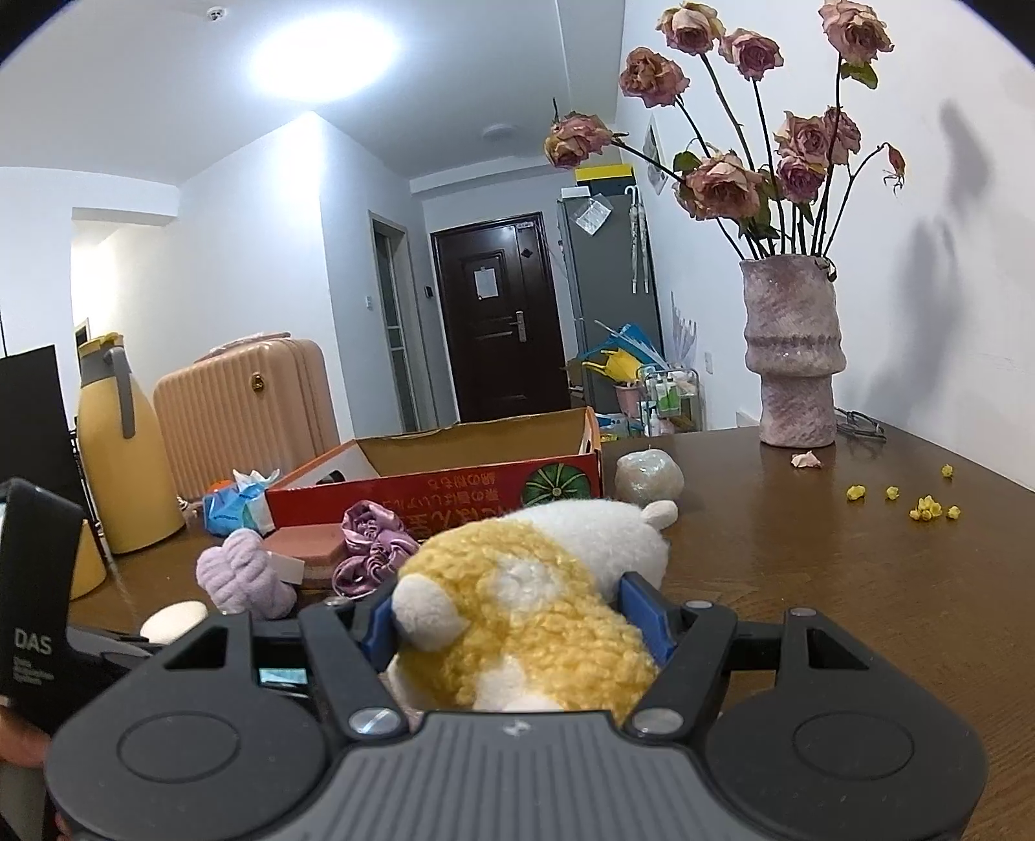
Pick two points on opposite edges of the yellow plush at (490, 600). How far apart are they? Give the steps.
Actual span: about 5.2 cm
Opposite edges: (394, 593), (613, 609)
Apparent span = sqrt((613 - 394)^2 + (609 - 593)^2) = 220 px
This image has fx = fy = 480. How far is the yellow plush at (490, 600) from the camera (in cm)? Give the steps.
Distance from the camera = focal length * actual span / apparent span = 480 * 5.2 / 220 = 11.3 cm
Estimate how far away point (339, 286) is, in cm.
281.9
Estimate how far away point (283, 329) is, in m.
2.763
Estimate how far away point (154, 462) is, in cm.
54.3
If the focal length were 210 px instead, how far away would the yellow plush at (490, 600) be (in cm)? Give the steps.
Distance from the camera = focal length * actual span / apparent span = 210 * 5.2 / 220 = 5.0 cm
